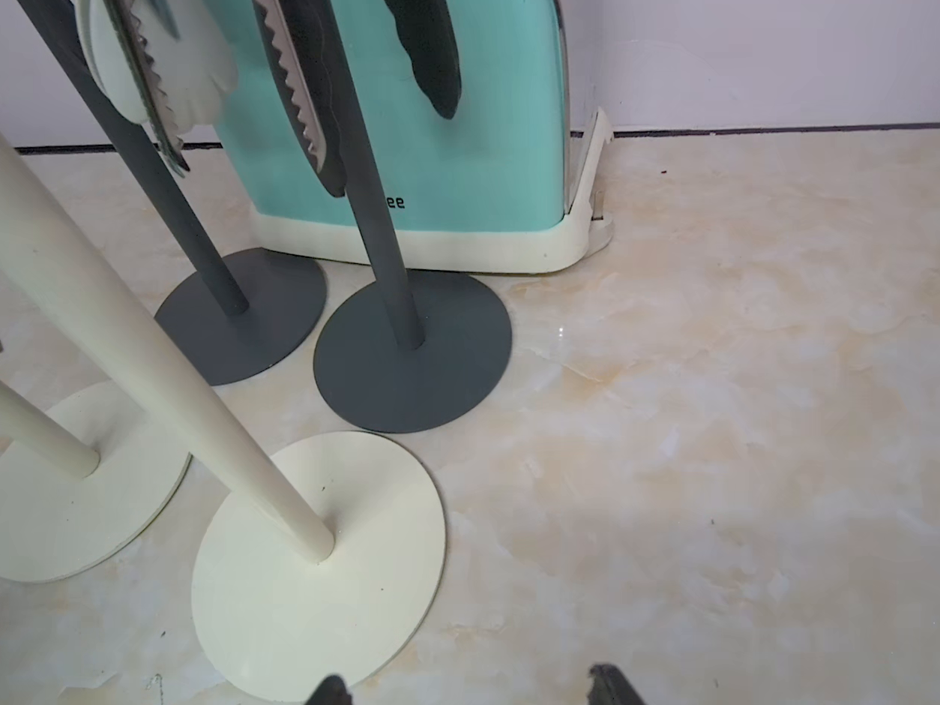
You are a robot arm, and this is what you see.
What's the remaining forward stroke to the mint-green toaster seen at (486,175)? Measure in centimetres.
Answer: Approx. 28.1cm
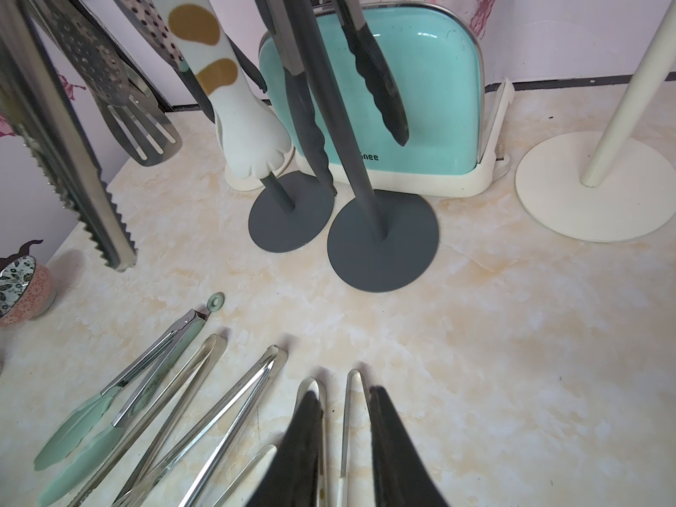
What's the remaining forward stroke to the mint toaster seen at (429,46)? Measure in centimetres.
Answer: Approx. 20.3cm
